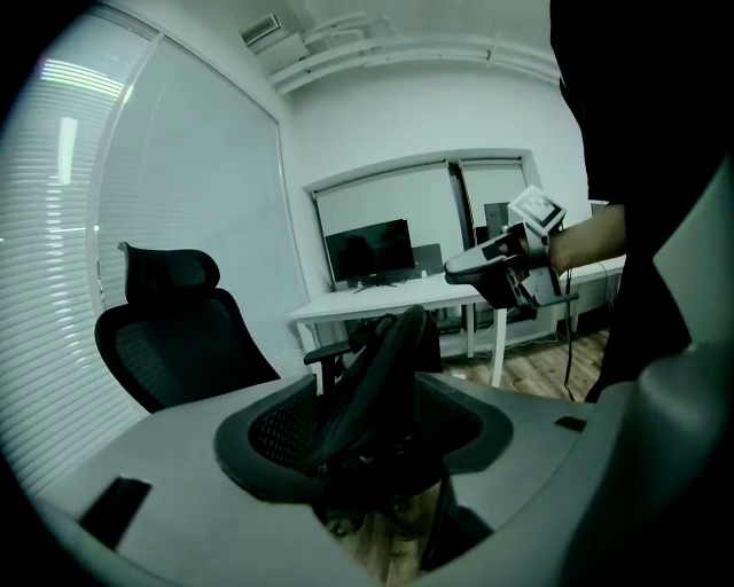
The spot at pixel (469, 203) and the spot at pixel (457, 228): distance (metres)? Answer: 0.31
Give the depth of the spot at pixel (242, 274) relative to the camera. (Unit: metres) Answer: 0.80
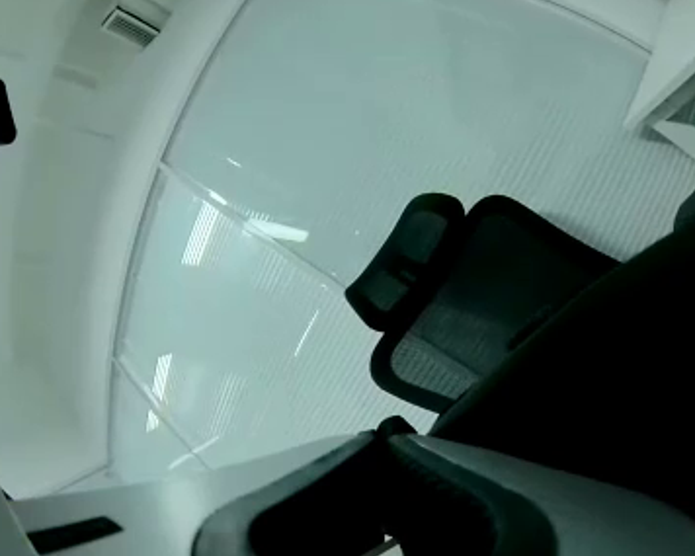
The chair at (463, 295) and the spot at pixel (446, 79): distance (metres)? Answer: 0.71
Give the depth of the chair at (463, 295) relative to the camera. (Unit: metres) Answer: 0.64
